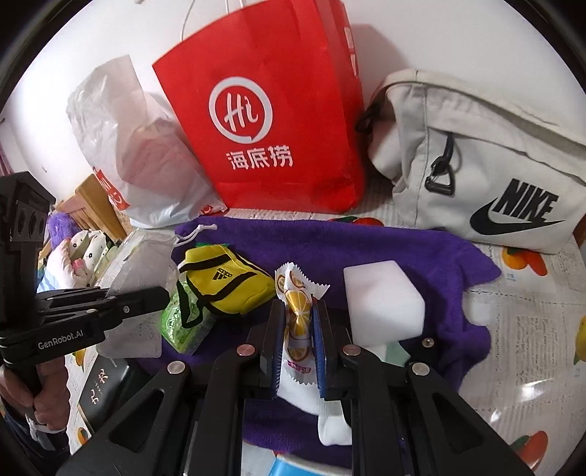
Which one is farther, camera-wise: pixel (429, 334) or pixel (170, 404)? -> pixel (429, 334)
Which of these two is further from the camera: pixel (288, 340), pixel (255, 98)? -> pixel (255, 98)
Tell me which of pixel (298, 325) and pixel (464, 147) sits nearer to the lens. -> pixel (298, 325)
